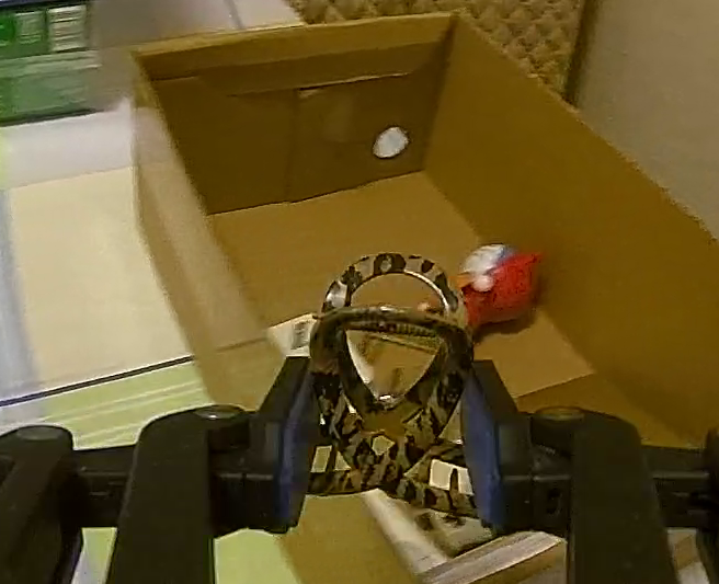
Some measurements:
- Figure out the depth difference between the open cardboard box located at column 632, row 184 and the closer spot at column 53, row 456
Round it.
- The distance from the camera to the open cardboard box located at column 632, row 184 minus the distance to the spot at column 53, row 456 comes out to 30 centimetres.
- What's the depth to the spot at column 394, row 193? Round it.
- The estimated depth of the spot at column 394, row 193 from the camera is 57 centimetres.
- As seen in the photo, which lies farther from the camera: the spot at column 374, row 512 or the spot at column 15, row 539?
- Of the spot at column 374, row 512 and the spot at column 15, row 539, the one farther from the camera is the spot at column 374, row 512.
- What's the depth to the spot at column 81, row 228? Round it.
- The spot at column 81, row 228 has a depth from the camera of 50 centimetres.
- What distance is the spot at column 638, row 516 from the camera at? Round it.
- The distance between the camera and the spot at column 638, row 516 comes out to 8 centimetres.
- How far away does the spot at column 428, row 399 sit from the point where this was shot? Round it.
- The photo places the spot at column 428, row 399 at a depth of 15 centimetres.
